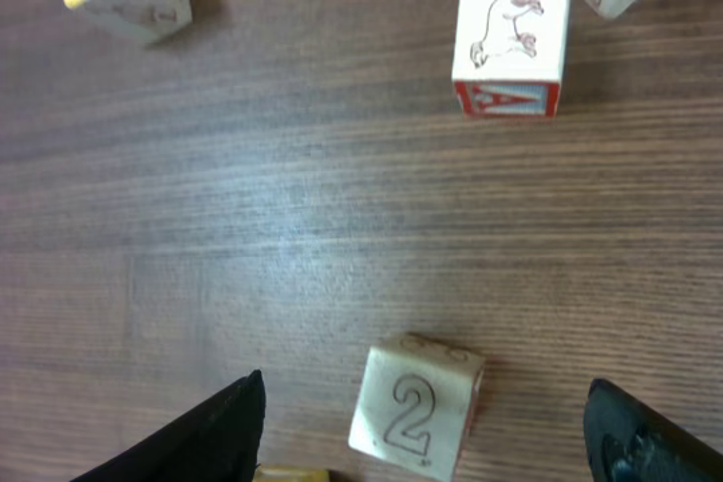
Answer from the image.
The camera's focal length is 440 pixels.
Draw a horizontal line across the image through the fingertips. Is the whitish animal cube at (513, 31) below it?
No.
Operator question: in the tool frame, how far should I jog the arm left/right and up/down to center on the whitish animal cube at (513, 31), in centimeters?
Right by 2.4cm, then up by 7.4cm.
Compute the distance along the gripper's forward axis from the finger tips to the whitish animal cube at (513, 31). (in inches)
2.3in.
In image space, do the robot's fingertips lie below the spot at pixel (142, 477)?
No.
